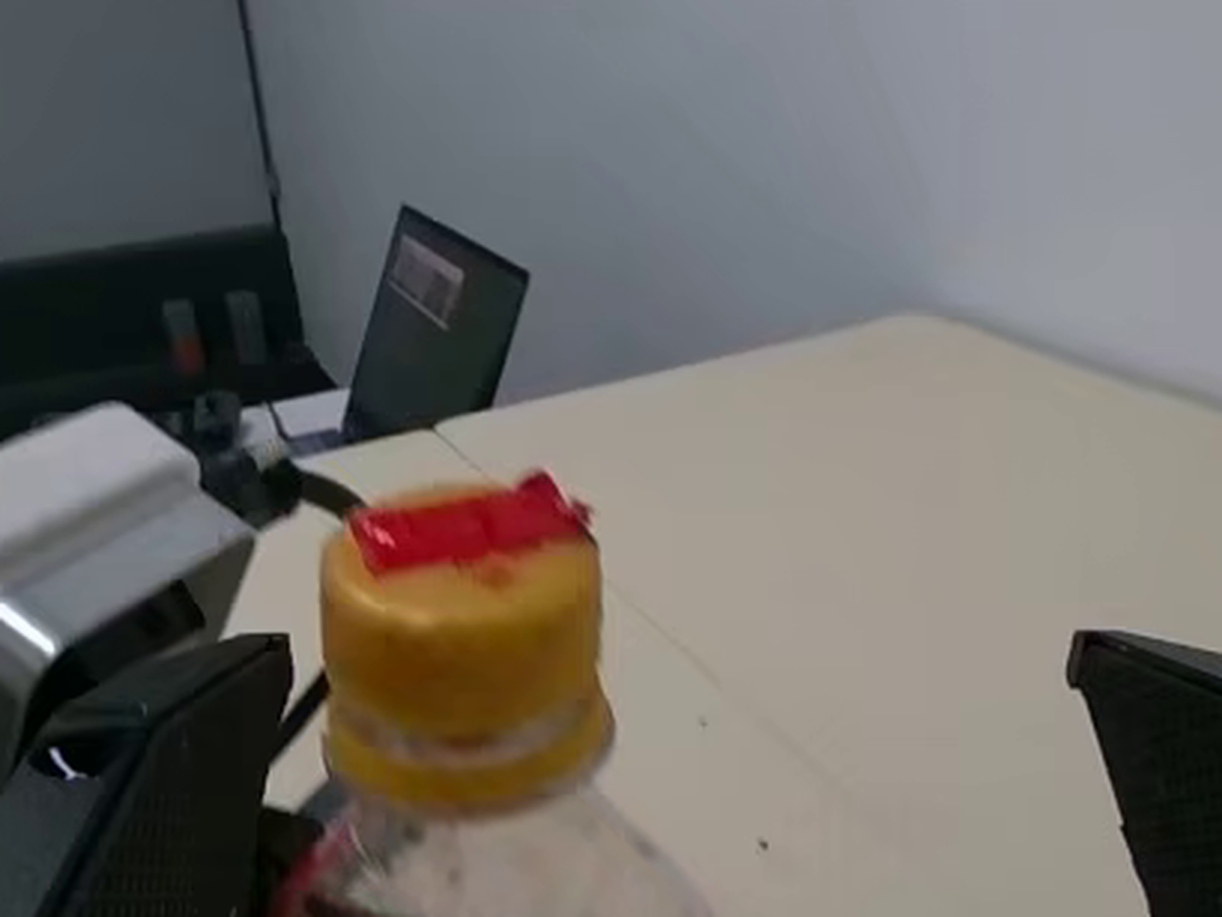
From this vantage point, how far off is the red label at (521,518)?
Approx. 12 centimeters
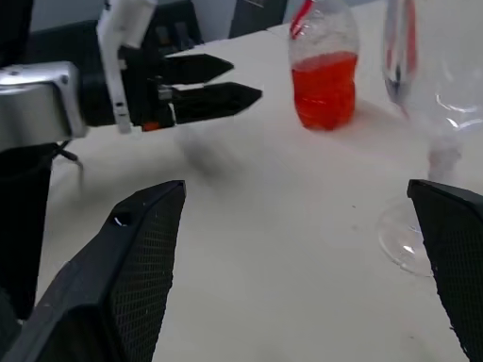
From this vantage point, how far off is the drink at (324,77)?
Approx. 35 centimeters
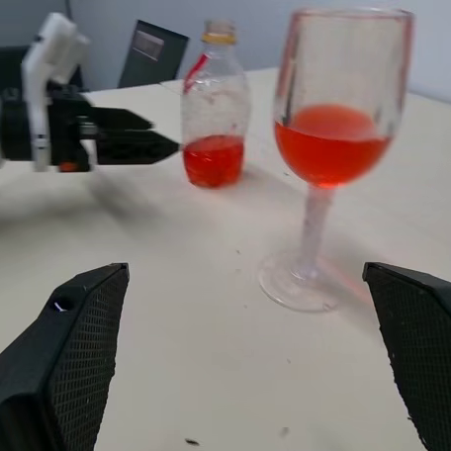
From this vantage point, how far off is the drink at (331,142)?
Approx. 20 centimeters
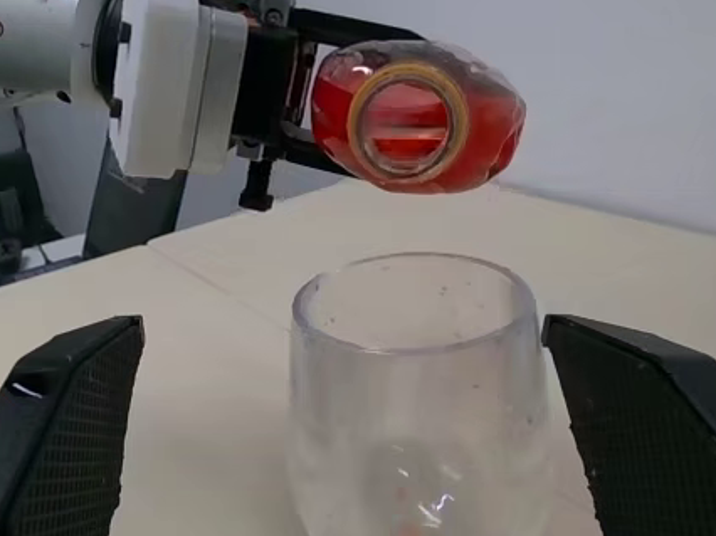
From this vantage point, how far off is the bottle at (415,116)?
Approx. 18 centimeters
